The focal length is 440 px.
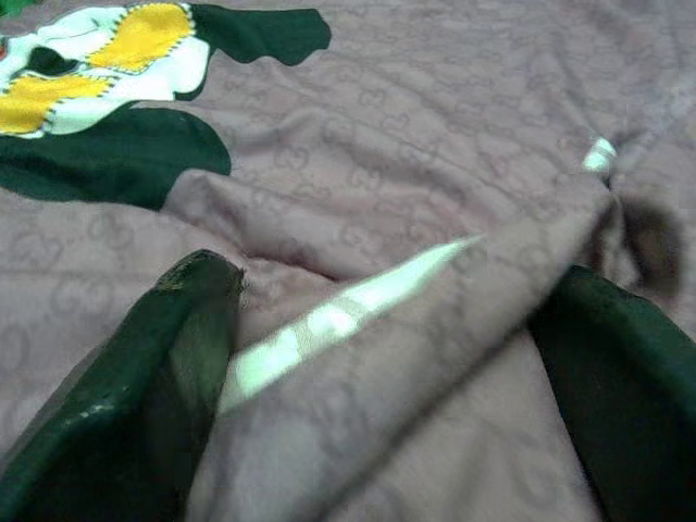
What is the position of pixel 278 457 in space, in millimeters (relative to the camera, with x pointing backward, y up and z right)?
(-67, -30, -10)

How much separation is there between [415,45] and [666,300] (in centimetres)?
21.3

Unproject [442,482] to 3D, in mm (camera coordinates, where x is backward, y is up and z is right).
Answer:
(-73, -37, 16)

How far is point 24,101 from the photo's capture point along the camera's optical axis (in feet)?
0.683

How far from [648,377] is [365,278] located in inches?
2.65

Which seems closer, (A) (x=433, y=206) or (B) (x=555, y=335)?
(B) (x=555, y=335)

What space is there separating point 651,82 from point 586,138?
7.4 centimetres

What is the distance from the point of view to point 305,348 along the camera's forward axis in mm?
85

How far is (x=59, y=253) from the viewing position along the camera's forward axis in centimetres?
12.3

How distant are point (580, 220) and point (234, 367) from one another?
0.076 meters

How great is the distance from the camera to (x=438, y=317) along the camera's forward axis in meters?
0.078

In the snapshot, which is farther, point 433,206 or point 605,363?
point 433,206

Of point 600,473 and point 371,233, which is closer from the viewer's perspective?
point 600,473

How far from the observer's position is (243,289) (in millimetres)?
120

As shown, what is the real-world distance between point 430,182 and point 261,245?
0.227ft

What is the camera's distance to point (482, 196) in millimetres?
160

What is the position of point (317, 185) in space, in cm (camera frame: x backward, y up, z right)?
(-16.0, 2.6, -1.0)

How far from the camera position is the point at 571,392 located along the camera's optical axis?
8.0 cm

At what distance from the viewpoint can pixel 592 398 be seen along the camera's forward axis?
7.4 cm

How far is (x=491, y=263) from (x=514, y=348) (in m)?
0.018

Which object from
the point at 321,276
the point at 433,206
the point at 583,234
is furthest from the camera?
the point at 433,206

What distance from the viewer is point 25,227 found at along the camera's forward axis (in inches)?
5.17

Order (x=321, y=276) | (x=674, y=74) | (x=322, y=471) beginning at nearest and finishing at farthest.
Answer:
(x=322, y=471), (x=321, y=276), (x=674, y=74)
